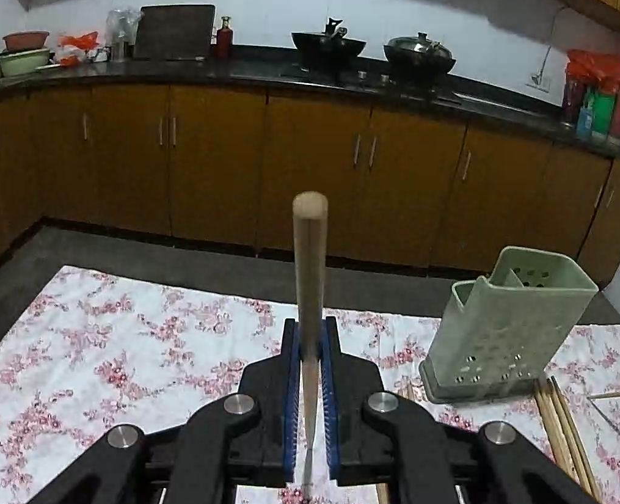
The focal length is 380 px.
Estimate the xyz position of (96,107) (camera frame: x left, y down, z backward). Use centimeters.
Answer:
(88.9, -59.0, -129.8)

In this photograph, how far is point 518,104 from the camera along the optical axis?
1.727 m

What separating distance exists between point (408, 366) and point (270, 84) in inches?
45.89

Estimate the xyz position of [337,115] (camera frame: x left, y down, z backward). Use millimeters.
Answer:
(-100, -494, -1308)

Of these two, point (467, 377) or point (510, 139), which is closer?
point (467, 377)

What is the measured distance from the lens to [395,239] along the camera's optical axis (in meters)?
1.569

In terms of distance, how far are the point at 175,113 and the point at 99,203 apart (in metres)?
0.596

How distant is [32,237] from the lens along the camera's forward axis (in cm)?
153.5

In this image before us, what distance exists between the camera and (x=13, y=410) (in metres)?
0.239

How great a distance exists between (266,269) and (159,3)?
1494 millimetres

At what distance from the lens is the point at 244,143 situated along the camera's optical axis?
1375 millimetres

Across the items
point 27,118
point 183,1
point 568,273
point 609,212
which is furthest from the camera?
point 183,1

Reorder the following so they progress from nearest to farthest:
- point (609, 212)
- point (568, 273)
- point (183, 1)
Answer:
1. point (568, 273)
2. point (609, 212)
3. point (183, 1)

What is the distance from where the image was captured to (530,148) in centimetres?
131.7

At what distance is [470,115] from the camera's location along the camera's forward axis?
1.274 metres

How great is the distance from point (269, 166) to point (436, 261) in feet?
2.752

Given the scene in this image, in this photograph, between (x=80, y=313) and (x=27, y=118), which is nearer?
(x=80, y=313)

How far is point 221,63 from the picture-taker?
1552mm

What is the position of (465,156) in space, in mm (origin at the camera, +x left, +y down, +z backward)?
(-610, -372, -1360)

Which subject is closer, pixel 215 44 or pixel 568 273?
pixel 568 273

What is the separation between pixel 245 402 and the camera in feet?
0.261

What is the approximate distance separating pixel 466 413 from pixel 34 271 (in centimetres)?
169.6

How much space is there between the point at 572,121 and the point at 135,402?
2242mm
